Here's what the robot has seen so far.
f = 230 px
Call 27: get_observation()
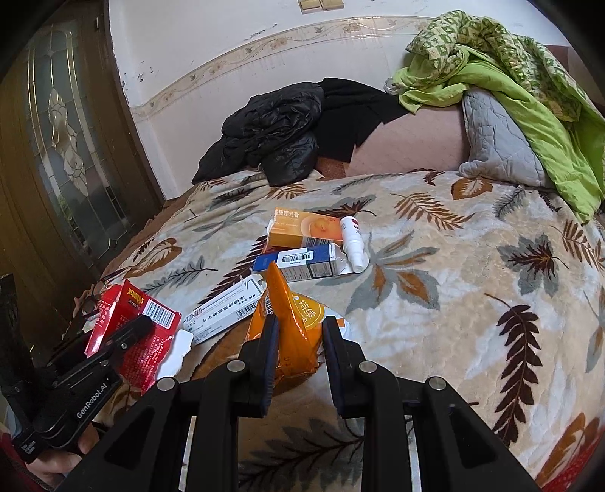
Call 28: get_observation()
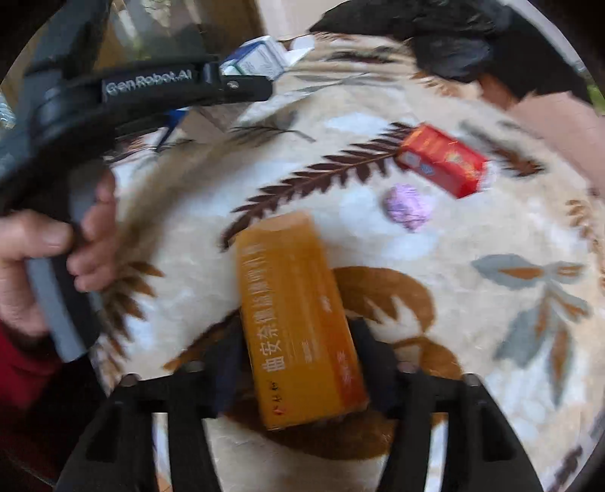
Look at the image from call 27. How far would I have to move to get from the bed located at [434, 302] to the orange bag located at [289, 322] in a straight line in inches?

7.3 inches.

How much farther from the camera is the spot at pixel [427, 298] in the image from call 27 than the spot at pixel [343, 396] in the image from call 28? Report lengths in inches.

5.7 inches.

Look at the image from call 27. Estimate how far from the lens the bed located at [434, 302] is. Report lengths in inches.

8.6 inches.

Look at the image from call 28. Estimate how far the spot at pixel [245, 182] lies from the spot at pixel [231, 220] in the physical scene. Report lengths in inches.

1.5 inches.

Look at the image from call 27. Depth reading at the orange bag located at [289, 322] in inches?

4.5 inches.

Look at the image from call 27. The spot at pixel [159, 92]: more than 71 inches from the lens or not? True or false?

False.

